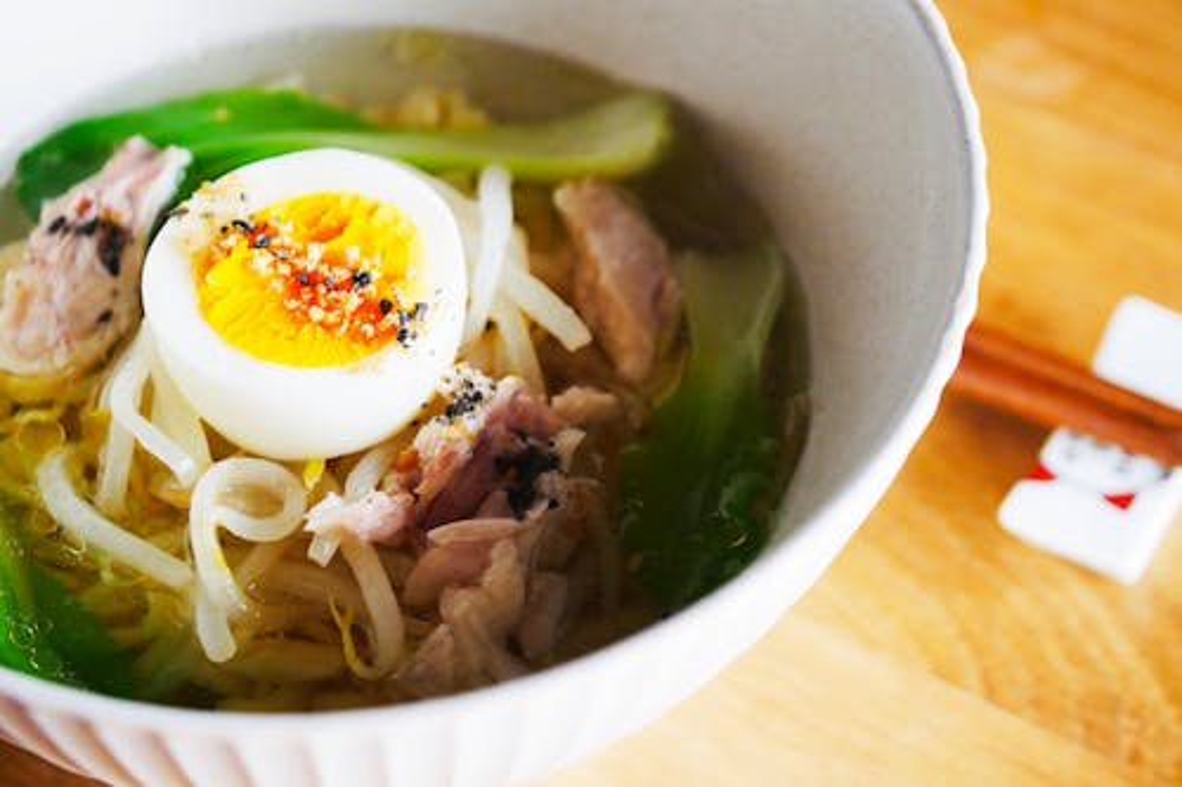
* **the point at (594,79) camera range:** 37.5 centimeters
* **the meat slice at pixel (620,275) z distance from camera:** 34.4 centimeters
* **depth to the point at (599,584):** 31.8 centimeters
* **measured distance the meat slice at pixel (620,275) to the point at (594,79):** 4.7 centimeters
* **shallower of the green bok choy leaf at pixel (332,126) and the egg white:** the egg white
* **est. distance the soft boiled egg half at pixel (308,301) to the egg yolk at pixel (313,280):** 0.3 centimeters
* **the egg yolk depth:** 31.0 centimeters
